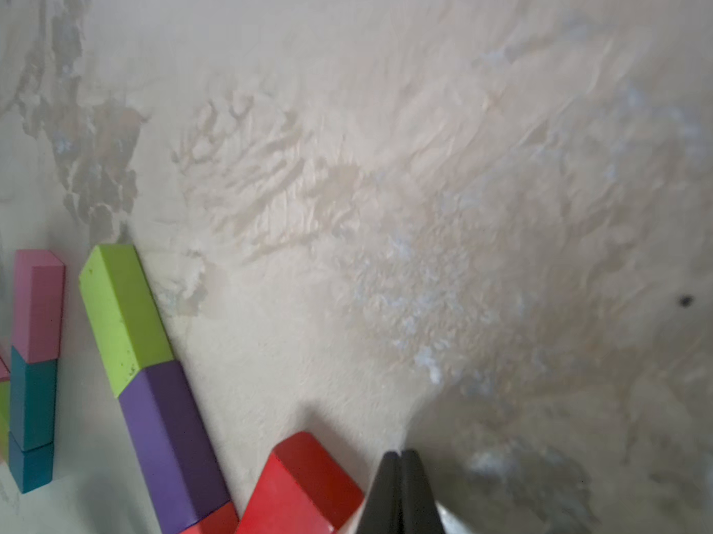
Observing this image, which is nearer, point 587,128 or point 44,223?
point 587,128

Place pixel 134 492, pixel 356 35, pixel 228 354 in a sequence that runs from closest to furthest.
pixel 356 35 < pixel 228 354 < pixel 134 492

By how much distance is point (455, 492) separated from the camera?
0.287ft

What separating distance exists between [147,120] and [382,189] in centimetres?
13.0

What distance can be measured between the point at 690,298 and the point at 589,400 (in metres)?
0.03

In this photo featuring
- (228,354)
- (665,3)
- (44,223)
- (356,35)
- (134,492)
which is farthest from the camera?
(44,223)

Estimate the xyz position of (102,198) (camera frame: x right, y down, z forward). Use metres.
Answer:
(-0.132, -0.033, 0.203)

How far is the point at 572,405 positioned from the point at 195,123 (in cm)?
16.0

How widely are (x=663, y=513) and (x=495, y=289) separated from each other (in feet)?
0.18

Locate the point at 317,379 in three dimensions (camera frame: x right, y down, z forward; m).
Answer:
(-0.012, 0.035, 0.116)

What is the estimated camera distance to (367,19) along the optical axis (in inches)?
3.93

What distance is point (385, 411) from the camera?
100 mm

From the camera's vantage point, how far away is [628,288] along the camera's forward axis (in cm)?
6.4

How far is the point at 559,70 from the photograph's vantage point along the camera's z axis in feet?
0.23

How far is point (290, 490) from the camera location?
0.10 meters

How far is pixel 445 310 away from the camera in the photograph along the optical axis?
0.288ft

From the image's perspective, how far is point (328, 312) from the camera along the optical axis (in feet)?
0.37

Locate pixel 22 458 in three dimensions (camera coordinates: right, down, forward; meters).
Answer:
(-0.217, 0.119, 0.254)

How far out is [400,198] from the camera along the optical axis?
0.10m

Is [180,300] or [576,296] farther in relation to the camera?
[180,300]

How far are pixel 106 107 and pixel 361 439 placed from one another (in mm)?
199

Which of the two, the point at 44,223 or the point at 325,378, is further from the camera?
the point at 44,223
